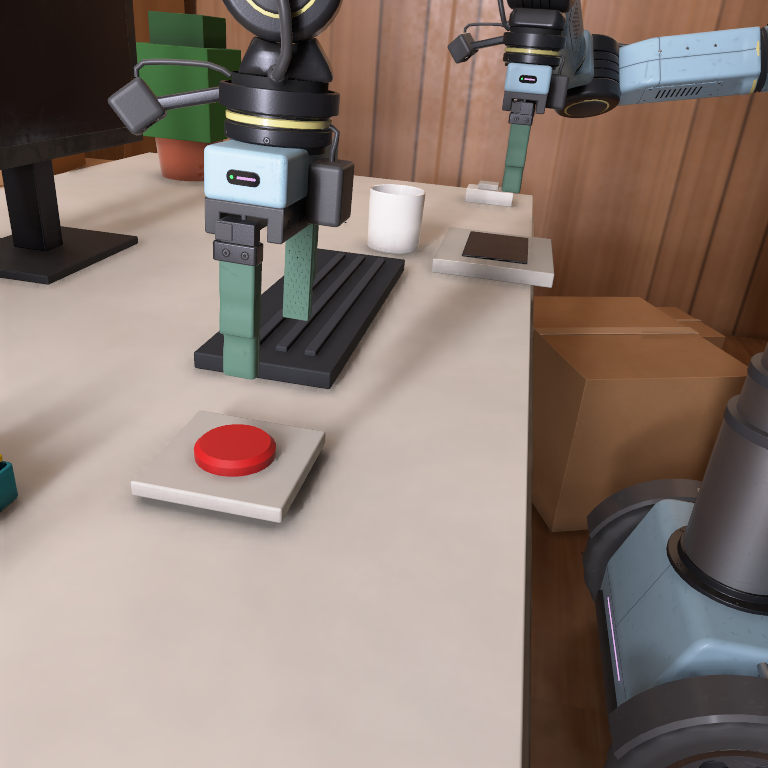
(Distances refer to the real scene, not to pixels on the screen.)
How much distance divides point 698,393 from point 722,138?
166.4 cm

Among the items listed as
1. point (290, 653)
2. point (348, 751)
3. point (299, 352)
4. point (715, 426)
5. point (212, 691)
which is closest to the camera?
point (348, 751)

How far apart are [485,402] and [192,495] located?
305mm

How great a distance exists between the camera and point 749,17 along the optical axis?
2.557 meters

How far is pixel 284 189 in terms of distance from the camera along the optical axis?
1.209 feet

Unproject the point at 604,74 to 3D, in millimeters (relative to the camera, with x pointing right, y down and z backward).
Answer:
(312, -437, -965)

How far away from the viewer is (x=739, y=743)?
0.845 metres

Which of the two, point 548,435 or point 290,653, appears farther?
point 548,435

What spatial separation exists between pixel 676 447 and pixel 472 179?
1746 millimetres

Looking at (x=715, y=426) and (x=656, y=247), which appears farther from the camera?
(x=656, y=247)

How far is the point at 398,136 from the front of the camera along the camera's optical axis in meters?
2.984

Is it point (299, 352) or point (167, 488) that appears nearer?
point (167, 488)

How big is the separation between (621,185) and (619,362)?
1578mm

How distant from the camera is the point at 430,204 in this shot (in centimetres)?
149.0

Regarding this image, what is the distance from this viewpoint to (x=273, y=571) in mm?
429

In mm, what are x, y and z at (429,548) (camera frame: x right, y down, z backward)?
(31, 111, -460)

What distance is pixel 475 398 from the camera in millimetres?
666

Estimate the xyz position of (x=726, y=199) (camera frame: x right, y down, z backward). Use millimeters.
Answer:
(1420, -765, -2833)

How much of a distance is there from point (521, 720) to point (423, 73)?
291.2cm

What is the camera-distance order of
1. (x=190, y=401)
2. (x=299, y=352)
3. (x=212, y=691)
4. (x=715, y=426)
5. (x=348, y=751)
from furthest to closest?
(x=715, y=426), (x=299, y=352), (x=190, y=401), (x=212, y=691), (x=348, y=751)

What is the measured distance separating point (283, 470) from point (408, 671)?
18.1 cm

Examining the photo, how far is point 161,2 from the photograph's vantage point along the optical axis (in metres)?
2.618

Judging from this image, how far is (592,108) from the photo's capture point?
39.53 inches
